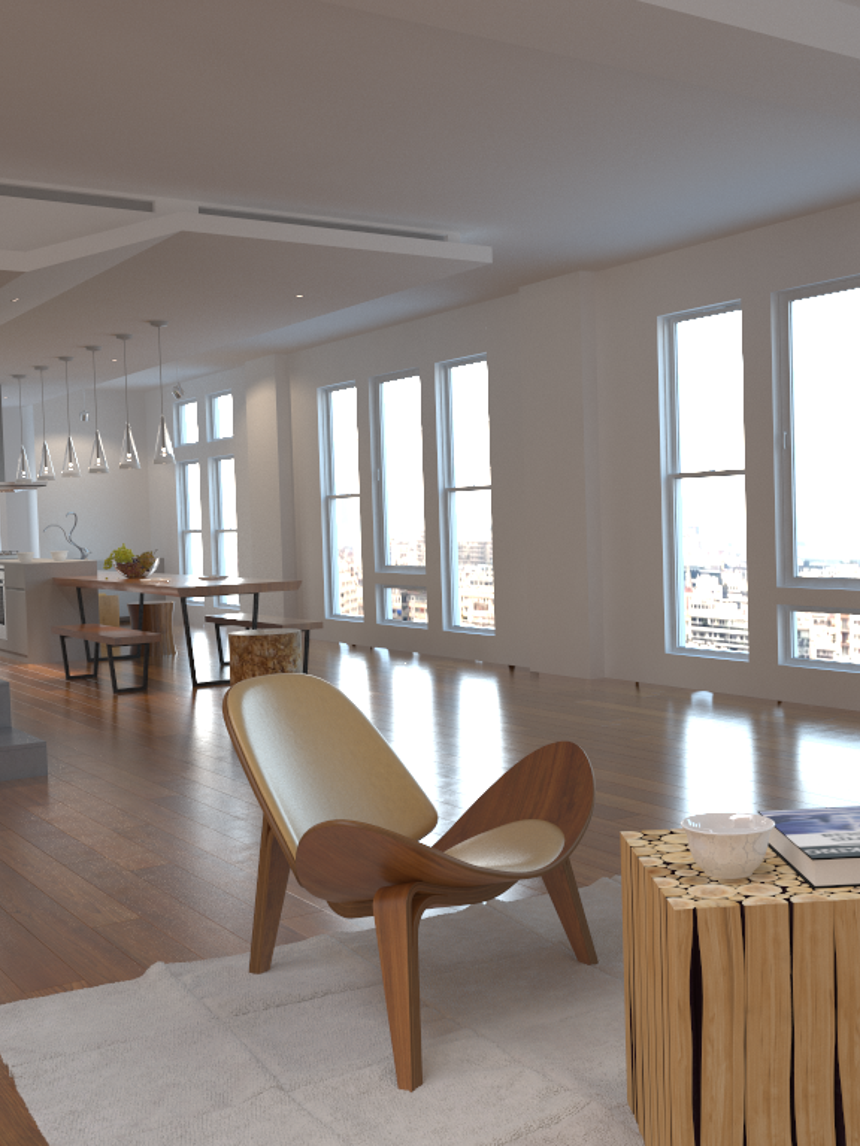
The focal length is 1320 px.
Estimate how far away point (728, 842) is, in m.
2.11
